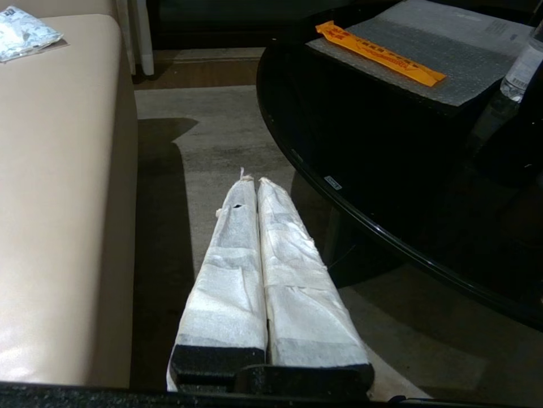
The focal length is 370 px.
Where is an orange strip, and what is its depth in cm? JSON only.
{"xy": [379, 52], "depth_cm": 68.4}
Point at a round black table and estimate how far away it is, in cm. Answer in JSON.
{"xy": [367, 226], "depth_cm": 41.6}
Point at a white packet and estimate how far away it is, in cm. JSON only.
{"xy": [12, 33], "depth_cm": 65.7}
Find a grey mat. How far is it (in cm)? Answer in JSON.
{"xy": [461, 53], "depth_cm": 71.4}
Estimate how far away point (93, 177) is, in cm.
46.3
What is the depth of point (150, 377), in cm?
70.9
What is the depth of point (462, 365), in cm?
73.5
